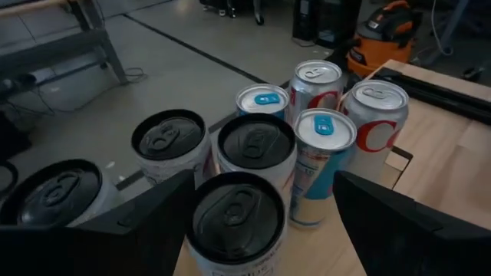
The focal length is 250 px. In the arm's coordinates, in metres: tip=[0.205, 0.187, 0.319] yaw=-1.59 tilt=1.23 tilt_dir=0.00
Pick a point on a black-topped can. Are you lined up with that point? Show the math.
Black-topped can: pixel (235, 228)
Spot straight below the gripper: (270, 221)
Gap right in the image ≈ -0.018 m
Gap up in the image ≈ -0.004 m
Image right, in the arm's axes = (cos(yaw), sin(yaw)) = (cos(-1.59), sin(-1.59)) = (-0.019, -1.000)
Image up, in the arm's axes = (-sin(yaw), cos(yaw)) = (1.000, -0.019)
Move = gap right · image right + gap up · image up = -0.018 · (-0.019, -1.000) + (-0.004) · (1.000, -0.019) = (-0.004, 0.018) m
Goal = tip + move = (0.205, 0.187) + (-0.004, 0.018) = (0.201, 0.205) m
Length of the move = √((-0.004)² + 0.018²) = 0.018 m
Lined up (within 0.02 m)? 0.018 < 0.02, so yes
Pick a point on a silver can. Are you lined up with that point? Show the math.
Silver can: pixel (374, 106)
Spot straight below the gripper: (270, 221)
Gap right in the image ≈ 0.110 m
Gap up in the image ≈ 0.136 m
Image right, in the arm's axes = (cos(yaw), sin(yaw)) = (cos(-1.59), sin(-1.59)) = (-0.019, -1.000)
Image up, in the arm's axes = (-sin(yaw), cos(yaw)) = (1.000, -0.019)
Move = gap right · image right + gap up · image up = 0.110 · (-0.019, -1.000) + 0.136 · (1.000, -0.019) = (0.134, -0.113) m
Goal = tip + move = (0.205, 0.187) + (0.134, -0.113) = (0.339, 0.074) m
Length of the move = √(0.134² + (-0.113)²) = 0.175 m
Lined up (within 0.02 m)? 0.175 ≥ 0.02, so no
